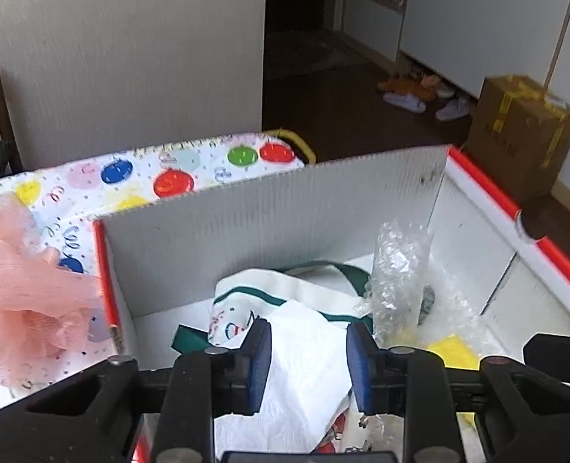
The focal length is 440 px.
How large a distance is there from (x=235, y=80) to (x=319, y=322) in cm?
108.3

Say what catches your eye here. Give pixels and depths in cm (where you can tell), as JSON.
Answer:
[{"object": "pink mesh puff", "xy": [14, 298]}, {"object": "yellow cloth", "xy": [452, 348], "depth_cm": 30.1}, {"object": "white-and-green printed bag", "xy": [243, 309]}, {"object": "white cloth", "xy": [308, 380], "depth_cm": 26.5}, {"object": "white box", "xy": [290, 208], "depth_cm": 32.0}]

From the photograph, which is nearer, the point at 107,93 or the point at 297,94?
the point at 107,93

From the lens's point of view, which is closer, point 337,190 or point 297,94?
point 337,190

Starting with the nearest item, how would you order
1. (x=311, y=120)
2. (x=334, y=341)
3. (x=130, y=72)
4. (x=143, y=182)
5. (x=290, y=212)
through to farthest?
(x=334, y=341), (x=290, y=212), (x=143, y=182), (x=130, y=72), (x=311, y=120)

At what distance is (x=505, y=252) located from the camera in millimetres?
300

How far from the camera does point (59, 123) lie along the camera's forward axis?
1.070m

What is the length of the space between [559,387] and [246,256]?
10.75 inches

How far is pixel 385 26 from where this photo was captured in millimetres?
2403

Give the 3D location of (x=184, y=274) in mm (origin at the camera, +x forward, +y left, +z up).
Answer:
(320, 75, -32)

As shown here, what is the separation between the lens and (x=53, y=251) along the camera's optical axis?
0.301 m

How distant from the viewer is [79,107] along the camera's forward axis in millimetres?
1073

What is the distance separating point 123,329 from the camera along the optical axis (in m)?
0.219

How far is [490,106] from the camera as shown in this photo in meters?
1.564

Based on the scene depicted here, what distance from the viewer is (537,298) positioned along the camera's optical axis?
10.88 inches

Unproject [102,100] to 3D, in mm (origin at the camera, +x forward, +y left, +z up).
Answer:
(1093, 501, 354)

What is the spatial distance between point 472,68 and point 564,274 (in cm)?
198.6

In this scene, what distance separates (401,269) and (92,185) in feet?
1.110
